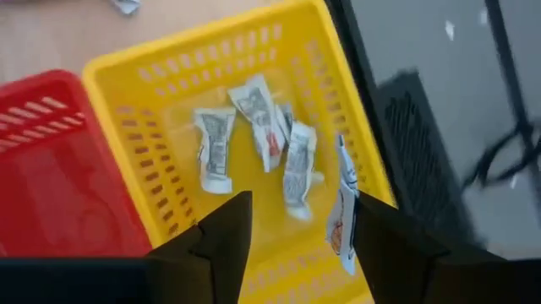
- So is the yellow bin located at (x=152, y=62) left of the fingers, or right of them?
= left
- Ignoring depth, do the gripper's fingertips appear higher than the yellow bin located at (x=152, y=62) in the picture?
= no
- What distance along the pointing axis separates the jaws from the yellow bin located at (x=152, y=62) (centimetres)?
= 3.7
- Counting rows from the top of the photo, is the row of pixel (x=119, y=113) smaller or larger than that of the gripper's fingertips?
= smaller
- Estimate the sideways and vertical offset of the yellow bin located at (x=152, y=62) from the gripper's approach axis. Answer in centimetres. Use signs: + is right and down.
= -6.6, -5.1
